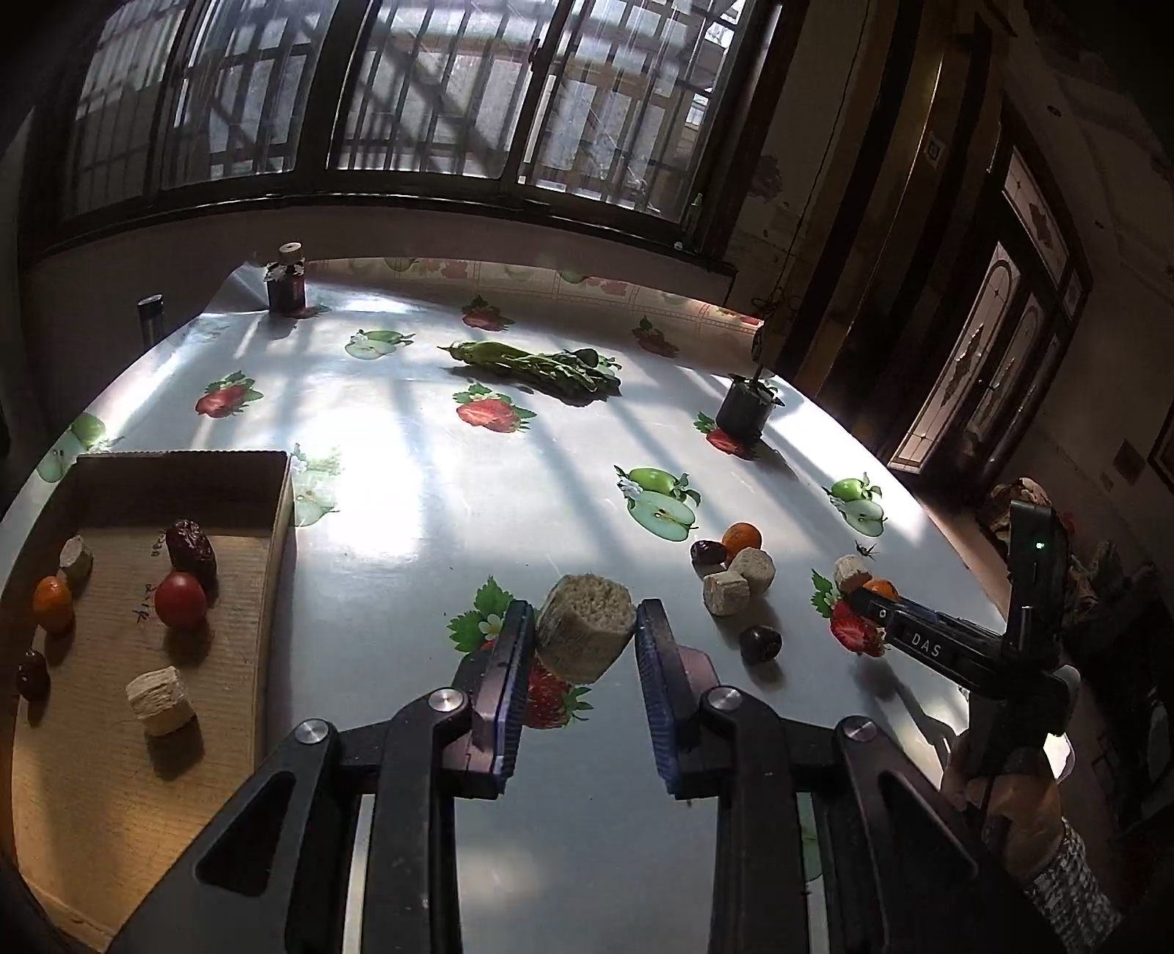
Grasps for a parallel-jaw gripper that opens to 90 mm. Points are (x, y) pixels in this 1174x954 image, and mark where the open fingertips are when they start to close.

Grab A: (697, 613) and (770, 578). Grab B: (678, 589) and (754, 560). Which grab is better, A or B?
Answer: A

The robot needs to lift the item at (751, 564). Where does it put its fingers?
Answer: [[706, 558], [765, 623]]

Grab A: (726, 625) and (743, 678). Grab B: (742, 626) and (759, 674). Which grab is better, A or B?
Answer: B

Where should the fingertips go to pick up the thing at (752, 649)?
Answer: [[725, 628], [782, 671]]

